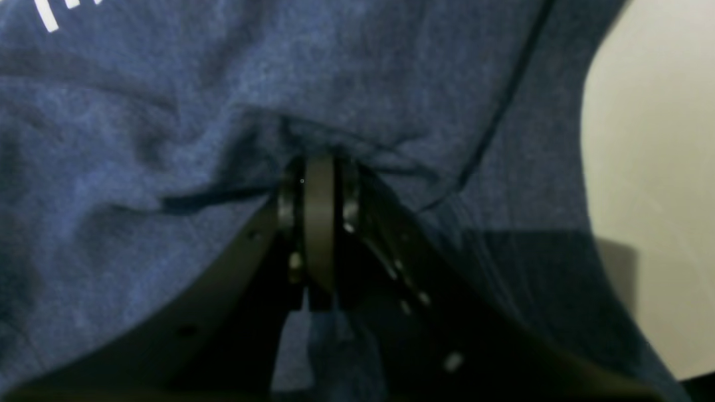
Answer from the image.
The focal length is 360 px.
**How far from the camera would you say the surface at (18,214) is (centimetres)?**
roughly 14.1 centimetres

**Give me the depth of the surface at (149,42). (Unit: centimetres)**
roughly 12.0 centimetres

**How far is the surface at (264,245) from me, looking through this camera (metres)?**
roughly 0.079 metres

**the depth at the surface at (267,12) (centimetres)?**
roughly 11.0 centimetres

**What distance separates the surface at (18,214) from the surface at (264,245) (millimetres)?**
roughly 130 millimetres

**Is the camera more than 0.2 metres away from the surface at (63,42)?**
no

